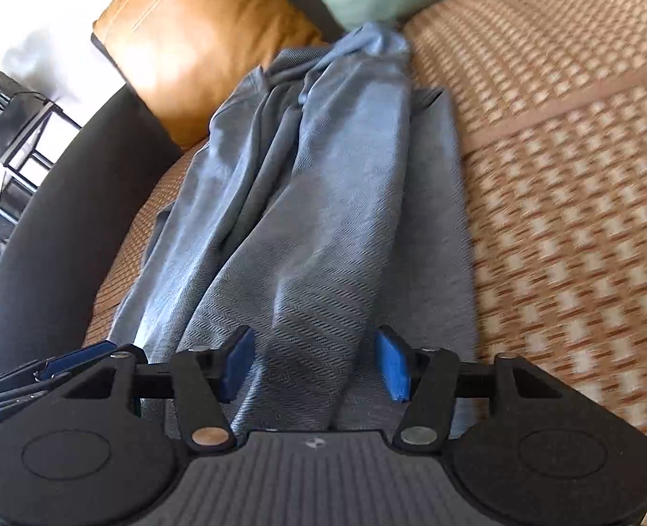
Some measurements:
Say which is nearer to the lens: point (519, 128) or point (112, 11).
point (519, 128)
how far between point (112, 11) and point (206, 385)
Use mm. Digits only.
742
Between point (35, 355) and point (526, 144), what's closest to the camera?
point (526, 144)
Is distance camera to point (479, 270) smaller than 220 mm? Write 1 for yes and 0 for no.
1
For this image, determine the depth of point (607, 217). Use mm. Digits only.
136
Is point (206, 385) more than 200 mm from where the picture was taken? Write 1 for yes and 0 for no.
0
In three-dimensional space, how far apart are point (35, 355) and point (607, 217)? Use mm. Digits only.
730
